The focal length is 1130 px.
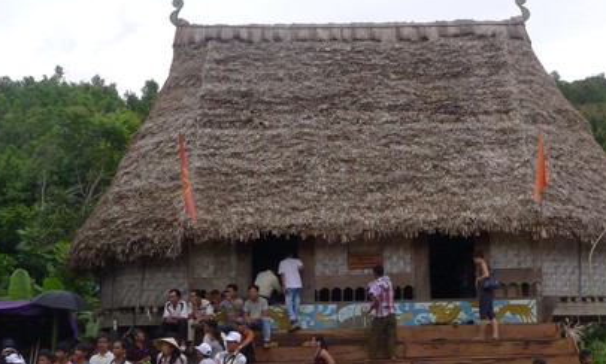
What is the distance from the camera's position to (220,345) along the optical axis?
13194mm

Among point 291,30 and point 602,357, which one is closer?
point 291,30

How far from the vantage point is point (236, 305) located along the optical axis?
616 inches

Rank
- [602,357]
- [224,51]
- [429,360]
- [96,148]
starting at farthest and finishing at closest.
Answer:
[96,148] → [602,357] → [224,51] → [429,360]

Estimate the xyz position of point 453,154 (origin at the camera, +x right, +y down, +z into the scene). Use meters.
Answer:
(2.38, -0.44, 17.84)

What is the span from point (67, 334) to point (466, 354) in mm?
6017

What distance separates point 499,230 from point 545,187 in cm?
108

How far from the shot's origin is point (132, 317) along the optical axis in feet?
60.1

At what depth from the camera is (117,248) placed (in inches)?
685

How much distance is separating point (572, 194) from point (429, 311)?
9.33ft

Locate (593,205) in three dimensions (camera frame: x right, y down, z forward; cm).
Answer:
(448, 36, 1726)

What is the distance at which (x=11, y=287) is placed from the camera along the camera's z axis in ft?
62.3

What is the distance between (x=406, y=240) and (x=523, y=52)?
5.16 metres

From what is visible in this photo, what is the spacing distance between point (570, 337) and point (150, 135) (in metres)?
8.21

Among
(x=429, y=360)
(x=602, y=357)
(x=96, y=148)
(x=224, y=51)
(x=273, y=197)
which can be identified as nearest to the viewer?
(x=429, y=360)

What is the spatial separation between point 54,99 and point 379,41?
2773 centimetres

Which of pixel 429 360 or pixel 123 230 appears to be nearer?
pixel 429 360

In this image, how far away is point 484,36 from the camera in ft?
68.2

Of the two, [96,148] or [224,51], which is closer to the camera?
[224,51]

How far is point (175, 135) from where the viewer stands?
1890 cm

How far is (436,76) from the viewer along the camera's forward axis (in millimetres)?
19867

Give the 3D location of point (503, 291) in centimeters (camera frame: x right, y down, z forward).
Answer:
(308, 168, 1722)

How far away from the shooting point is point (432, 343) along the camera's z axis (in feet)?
49.1
